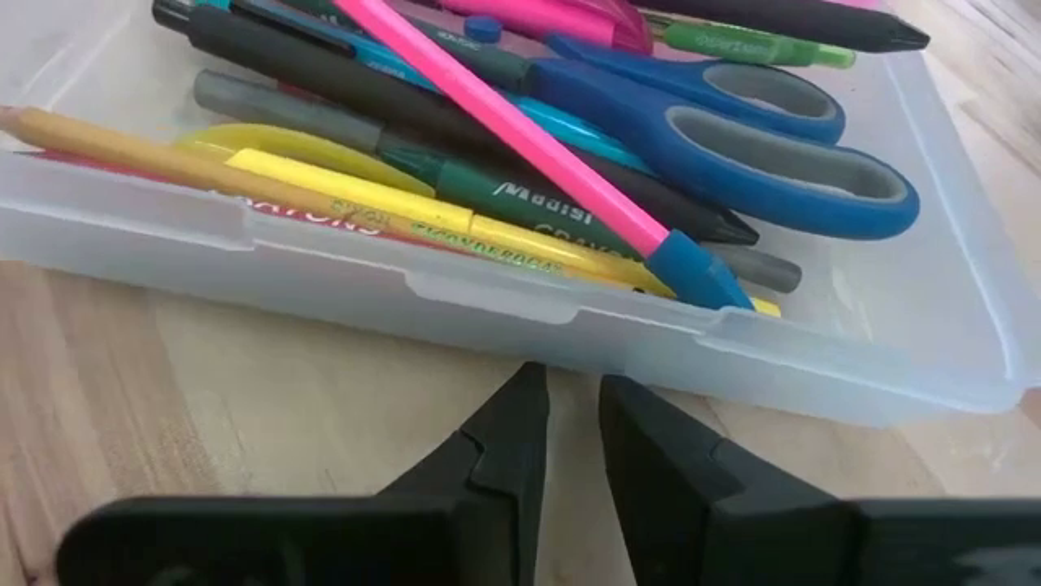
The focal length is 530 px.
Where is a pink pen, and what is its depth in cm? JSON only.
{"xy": [680, 262], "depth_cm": 9.6}
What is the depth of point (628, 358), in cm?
10.2
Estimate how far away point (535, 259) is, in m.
0.11
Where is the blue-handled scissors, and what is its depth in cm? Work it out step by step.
Location: (727, 124)
Edges: (532, 60), (917, 196)
Size in the image = √((917 - 532)² + (196 - 60)²) = 408 px
Physical size ≈ 8.6 cm
Depth = focal length × physical size / size in the image = 530 × 8.6 / 408 = 11.2 cm
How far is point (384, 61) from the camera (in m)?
0.11
